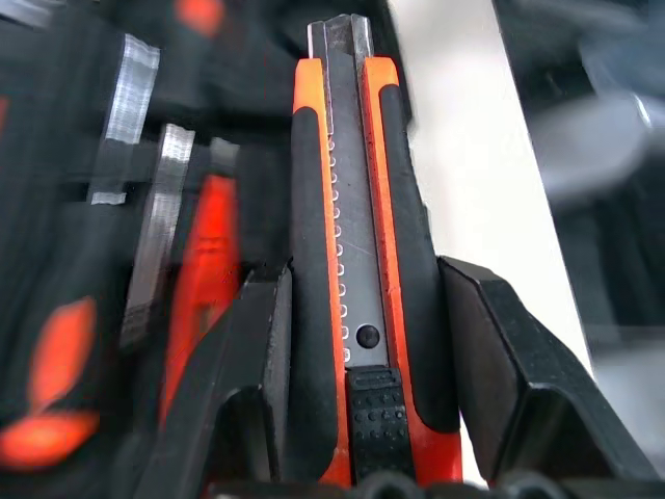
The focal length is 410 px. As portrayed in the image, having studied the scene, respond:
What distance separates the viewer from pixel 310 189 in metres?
0.109

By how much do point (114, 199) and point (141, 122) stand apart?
3.7 cm

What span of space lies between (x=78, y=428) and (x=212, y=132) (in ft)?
0.378

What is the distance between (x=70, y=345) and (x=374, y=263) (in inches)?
3.83

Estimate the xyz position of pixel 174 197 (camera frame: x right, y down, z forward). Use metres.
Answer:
(-0.059, -0.021, 0.152)

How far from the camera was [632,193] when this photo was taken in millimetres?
340

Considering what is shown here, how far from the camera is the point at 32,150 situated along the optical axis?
14.6 cm

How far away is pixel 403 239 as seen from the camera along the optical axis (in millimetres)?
101

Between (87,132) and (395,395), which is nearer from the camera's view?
(395,395)

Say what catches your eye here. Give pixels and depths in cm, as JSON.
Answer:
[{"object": "black-orange utility knife", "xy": [349, 260], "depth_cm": 10.4}]

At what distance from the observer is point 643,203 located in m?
0.338

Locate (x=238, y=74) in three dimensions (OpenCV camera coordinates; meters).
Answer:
(-0.041, -0.076, 0.174)

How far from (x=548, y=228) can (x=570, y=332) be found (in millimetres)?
49

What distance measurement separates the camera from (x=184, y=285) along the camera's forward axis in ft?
0.462

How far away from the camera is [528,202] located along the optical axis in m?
0.194

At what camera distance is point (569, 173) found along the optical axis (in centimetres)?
37.4

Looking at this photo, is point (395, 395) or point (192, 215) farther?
point (192, 215)

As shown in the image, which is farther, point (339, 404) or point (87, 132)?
point (87, 132)
